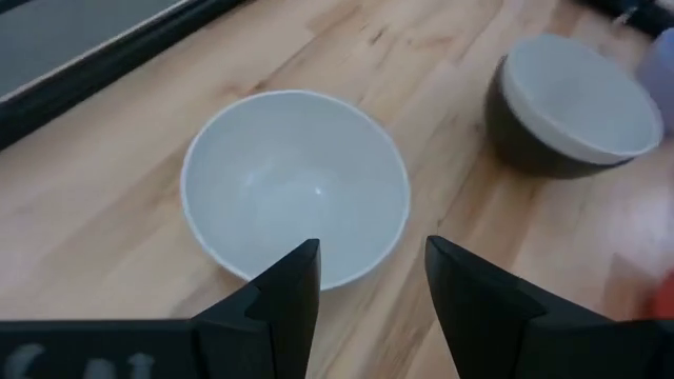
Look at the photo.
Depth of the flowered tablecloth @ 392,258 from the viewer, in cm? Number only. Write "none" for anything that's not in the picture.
none
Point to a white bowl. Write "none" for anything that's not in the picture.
295,184
